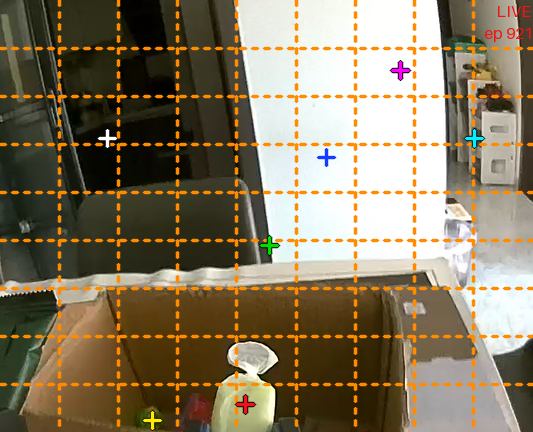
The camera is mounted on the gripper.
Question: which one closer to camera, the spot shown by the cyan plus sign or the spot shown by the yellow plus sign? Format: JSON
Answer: {"value": "spot shown by the yellow plus sign"}

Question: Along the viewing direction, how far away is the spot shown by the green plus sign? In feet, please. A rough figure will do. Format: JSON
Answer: {"value_ft": 5}

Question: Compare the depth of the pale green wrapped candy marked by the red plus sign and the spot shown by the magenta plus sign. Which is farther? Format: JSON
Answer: {"value": "spot shown by the magenta plus sign"}

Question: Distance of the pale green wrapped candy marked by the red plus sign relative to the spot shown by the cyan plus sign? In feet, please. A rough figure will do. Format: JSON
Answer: {"value_ft": 12}

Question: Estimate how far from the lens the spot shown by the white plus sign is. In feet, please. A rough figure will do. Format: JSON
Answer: {"value_ft": 11}

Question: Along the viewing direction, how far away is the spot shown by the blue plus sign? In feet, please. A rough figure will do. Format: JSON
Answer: {"value_ft": 5}

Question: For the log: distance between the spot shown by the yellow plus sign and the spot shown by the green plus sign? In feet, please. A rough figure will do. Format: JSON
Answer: {"value_ft": 4}

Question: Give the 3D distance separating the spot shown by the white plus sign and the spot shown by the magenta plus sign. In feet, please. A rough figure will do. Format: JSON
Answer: {"value_ft": 9}

